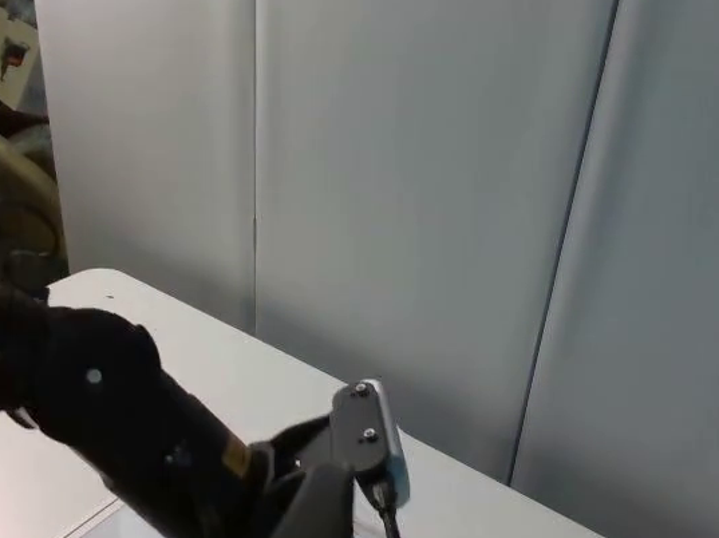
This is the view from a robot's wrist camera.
Prompt: which is deeper the spot at (312, 457) or the spot at (135, 63)
Response: spot at (135, 63)

Prompt: which is deeper the spot at (111, 289) or the spot at (579, 165)
Response: spot at (111, 289)

Prompt: which is deeper the spot at (344, 316) or the spot at (78, 487)
Response: spot at (344, 316)

Prompt: Estimate, in the real 3D scene, the distance from the spot at (579, 165) to the spot at (312, 457). Answer in millimetres. Number only.
Response: 421

Prompt: How far apart are the spot at (135, 63) and the spot at (364, 133) in real space, point to point? Answer in millimetres. Number only.
Response: 362

